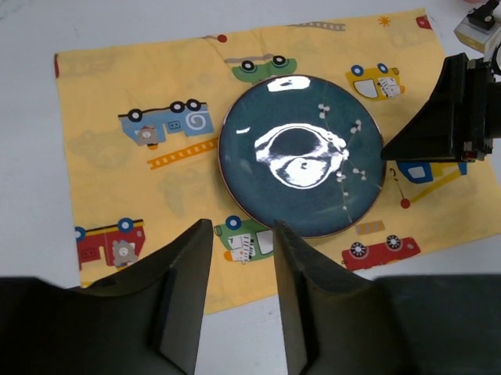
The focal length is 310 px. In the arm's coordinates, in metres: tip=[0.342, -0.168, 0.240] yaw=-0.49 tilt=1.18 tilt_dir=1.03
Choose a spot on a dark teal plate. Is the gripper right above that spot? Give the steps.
Dark teal plate: at (301, 164)
Going straight down, the gripper lands at: (225, 258)
Gap right in the image: about 0.095 m
Gap up in the image: about 0.119 m
Image right, in the arm's axes = (cos(yaw), sin(yaw)) = (cos(-0.49), sin(-0.49)) = (0.882, -0.471)
Image up, in the arm's axes = (-sin(yaw), cos(yaw)) = (0.471, 0.882)
Move = gap right * image right + gap up * image up = 0.095 * (0.882, -0.471) + 0.119 * (0.471, 0.882) = (0.140, 0.060) m
Target = tip + move = (0.342, -0.168) + (0.140, 0.060) = (0.482, -0.108) m
Length of the move = sqrt(0.140^2 + 0.060^2) = 0.152 m
Lined up (within 0.02 m)? 0.152 >= 0.02, so no
